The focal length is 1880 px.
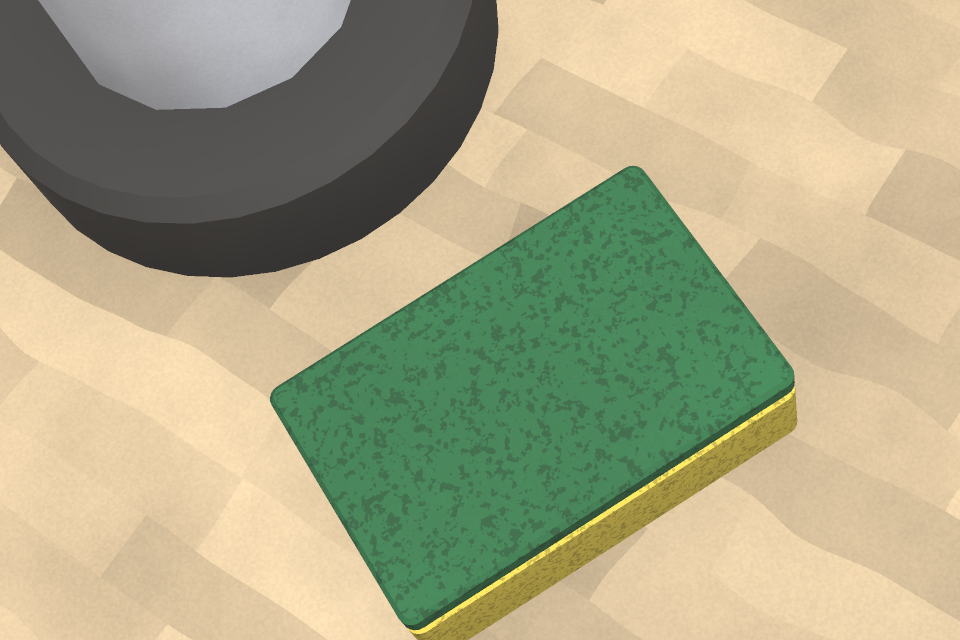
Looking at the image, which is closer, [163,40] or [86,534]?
[163,40]

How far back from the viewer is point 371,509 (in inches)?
13.91

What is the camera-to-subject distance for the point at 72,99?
1.292ft

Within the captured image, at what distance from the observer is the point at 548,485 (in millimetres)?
349

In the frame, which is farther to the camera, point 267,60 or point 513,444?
point 267,60

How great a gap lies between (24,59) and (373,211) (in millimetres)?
81

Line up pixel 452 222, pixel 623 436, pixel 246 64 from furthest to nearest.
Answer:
pixel 452 222 → pixel 246 64 → pixel 623 436

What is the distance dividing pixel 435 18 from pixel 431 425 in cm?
8.6

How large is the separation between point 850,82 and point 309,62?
0.378 ft

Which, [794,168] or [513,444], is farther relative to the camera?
[794,168]

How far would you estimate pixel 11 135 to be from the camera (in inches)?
15.51

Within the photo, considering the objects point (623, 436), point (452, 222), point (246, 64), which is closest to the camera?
point (623, 436)

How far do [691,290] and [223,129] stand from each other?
102 millimetres

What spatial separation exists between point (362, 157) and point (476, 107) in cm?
3.9

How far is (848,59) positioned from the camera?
40.5cm

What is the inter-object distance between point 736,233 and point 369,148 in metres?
0.079

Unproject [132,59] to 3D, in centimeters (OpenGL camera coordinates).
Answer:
(-6.8, 5.1, -37.0)

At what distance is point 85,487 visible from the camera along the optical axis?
397mm

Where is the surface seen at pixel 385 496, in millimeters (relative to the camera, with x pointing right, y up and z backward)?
(-18, -33, -354)

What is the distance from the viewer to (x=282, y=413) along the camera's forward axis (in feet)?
1.195

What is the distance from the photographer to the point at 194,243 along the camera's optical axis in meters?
0.391

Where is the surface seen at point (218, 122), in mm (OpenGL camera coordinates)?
(-53, 40, -385)

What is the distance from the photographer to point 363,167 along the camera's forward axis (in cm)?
38.2
